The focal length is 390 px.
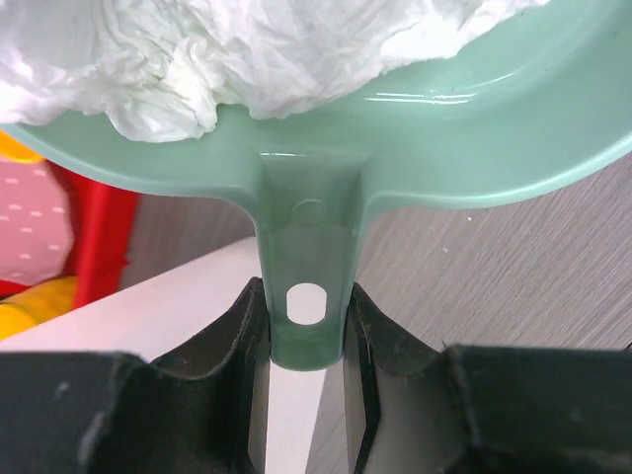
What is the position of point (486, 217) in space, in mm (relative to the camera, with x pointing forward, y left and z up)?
(329, -144, 18)

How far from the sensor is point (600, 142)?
2.94 inches

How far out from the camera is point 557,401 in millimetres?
32

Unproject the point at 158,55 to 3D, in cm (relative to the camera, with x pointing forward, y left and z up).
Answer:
(8.8, 3.6, 4.2)

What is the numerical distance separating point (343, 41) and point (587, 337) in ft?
1.21

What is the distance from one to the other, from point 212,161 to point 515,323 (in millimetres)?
345

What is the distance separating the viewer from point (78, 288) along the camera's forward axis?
1.244 ft

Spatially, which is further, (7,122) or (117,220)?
(117,220)

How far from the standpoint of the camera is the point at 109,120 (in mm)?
92

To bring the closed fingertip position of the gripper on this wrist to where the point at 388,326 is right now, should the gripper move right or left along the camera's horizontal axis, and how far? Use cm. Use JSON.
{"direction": "right", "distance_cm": 2.1}

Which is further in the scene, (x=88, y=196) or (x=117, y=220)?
(x=88, y=196)

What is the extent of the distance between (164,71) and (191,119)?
0.039 ft

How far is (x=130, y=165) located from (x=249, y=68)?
0.112ft

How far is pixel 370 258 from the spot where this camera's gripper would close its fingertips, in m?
0.23

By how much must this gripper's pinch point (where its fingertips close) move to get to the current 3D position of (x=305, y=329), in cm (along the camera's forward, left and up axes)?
(-2.2, 0.0, -1.1)

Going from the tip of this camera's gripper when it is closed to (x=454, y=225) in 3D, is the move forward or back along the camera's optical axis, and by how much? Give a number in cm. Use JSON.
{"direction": "forward", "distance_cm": 18.9}

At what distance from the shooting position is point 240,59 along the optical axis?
0.09m

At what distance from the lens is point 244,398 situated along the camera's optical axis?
3.07 inches

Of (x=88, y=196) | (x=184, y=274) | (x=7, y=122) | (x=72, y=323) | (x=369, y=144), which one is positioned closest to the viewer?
(x=7, y=122)

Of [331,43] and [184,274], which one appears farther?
[184,274]

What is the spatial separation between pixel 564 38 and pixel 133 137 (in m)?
0.10

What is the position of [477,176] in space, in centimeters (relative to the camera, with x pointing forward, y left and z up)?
(8.6, -3.6, 1.4)

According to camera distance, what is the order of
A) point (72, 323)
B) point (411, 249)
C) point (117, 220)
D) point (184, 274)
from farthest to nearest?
point (117, 220) > point (411, 249) > point (184, 274) > point (72, 323)

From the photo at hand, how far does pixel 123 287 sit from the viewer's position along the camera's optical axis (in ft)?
1.52

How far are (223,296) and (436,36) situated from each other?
0.22m

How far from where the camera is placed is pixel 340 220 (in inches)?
3.90

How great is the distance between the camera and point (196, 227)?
16.14 inches
